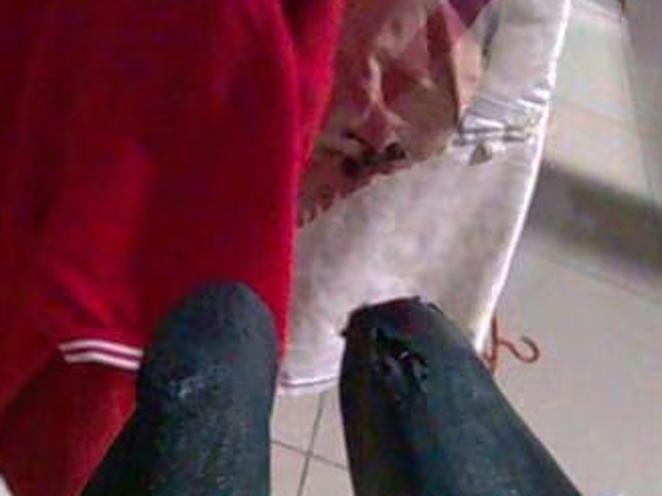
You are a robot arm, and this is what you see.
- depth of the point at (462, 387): 7.3 centimeters.
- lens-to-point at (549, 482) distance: 6.6 centimeters.
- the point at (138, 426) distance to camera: 7.2 centimeters.
